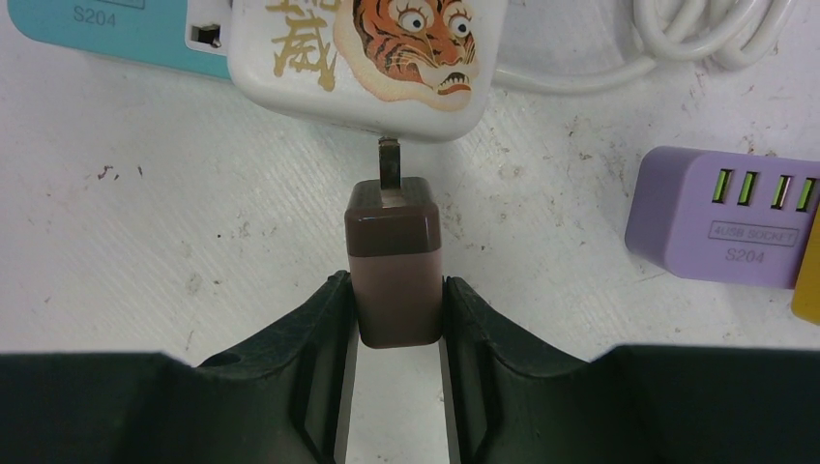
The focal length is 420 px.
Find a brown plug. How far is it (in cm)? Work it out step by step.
Position in the image: (391, 215)
Edges: (347, 246), (440, 238)
Size in pixels = √((440 - 347)² + (246 - 238)²) = 93 px
Real size ≈ 2.6 cm
Depth = focal length × real size / size in pixels = 420 × 2.6 / 93 = 11.7 cm
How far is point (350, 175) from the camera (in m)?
0.183
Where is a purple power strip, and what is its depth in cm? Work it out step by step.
Position in the image: (724, 205)
Edges: (716, 280), (729, 153)
Size in pixels = √((729 - 716)² + (280 - 153)²) = 128 px
Real size ≈ 4.8 cm
Depth = focal length × real size / size in pixels = 420 × 4.8 / 128 = 15.8 cm
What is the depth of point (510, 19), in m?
0.167
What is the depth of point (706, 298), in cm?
19.3
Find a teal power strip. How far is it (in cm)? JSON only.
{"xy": [129, 29], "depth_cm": 14.2}
